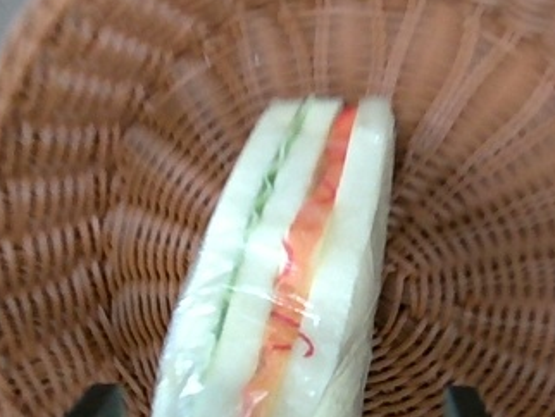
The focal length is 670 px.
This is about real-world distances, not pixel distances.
line length pixel <290, 152> to pixel <250, 233> - 31mm.
pixel <290, 152> camera distance - 212mm.
camera-to-pixel <250, 233> distance - 199mm.
pixel <324, 43> depth from viewpoint - 245mm.
pixel <280, 56> z distance from camera - 252mm.
